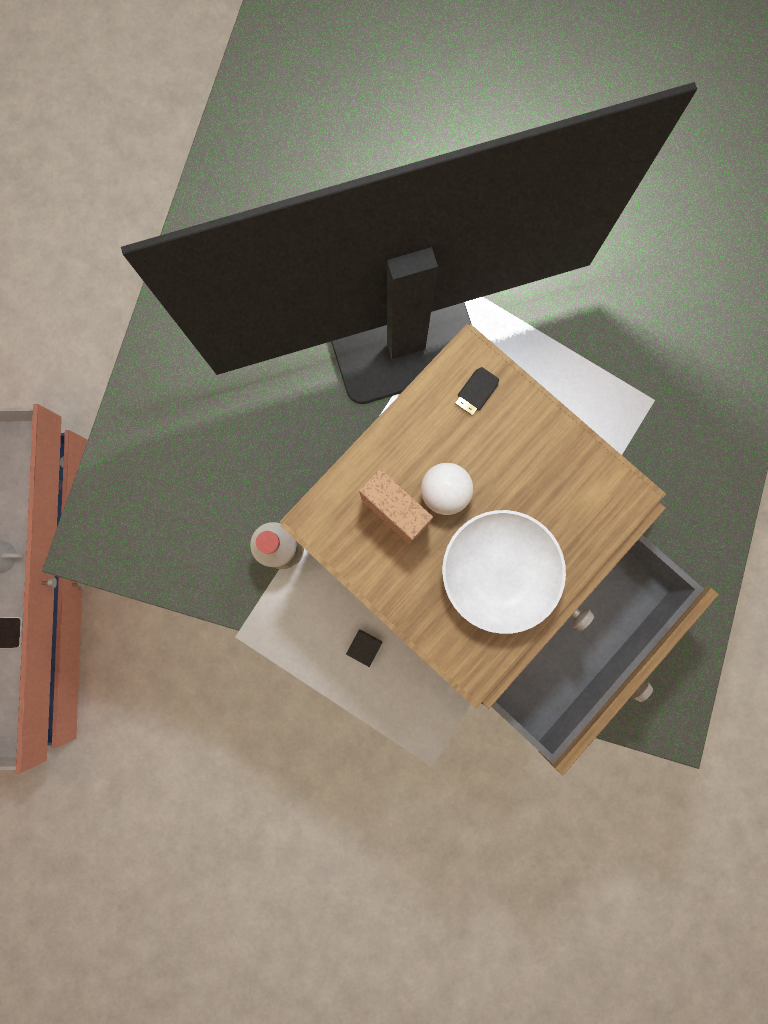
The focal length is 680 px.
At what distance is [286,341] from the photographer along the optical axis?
94.1 centimetres

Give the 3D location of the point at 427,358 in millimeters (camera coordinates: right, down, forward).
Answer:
(68, -240, 1061)

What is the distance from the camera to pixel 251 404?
3.491 ft

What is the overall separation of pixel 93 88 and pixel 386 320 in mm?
1791

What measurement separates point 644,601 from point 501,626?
32.2 cm

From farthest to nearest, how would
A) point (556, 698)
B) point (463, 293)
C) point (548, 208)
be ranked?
point (463, 293) → point (556, 698) → point (548, 208)

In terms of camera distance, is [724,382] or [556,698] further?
[724,382]

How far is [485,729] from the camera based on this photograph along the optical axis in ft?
6.146

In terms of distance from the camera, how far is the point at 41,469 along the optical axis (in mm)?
1615

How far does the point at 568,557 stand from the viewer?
0.723m

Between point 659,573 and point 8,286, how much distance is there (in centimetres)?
202.2

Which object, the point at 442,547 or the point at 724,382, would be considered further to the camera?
the point at 724,382

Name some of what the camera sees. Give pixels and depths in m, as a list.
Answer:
- box [395, 506]: 0.658 m
- bottle [275, 547]: 0.892 m

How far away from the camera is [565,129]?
65.1 cm

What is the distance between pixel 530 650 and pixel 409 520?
0.200 metres

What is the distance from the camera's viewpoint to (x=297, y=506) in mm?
731

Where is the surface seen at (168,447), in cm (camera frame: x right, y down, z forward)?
(-33.5, -10.0, 105.6)

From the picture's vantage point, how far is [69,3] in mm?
2150
